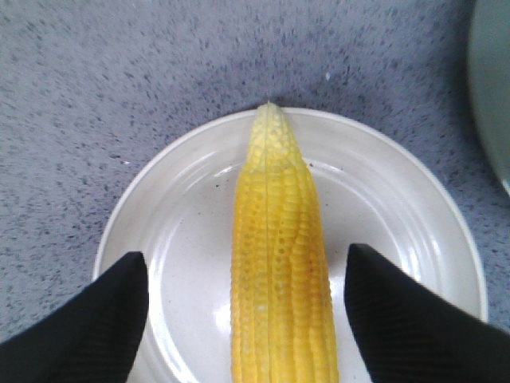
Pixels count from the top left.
Is the tool center point of the end effector to the right of the corn at pixel 284,342? no
If the gripper has to get away from the corn at pixel 284,342, which way should it move vertically in the image, down or up? up
In the image, does the corn at pixel 284,342 appear up or down from the light green plate at pixel 489,39? down
which direction does the corn at pixel 284,342 need to be dragged to reach the light green plate at pixel 489,39, right or left? right
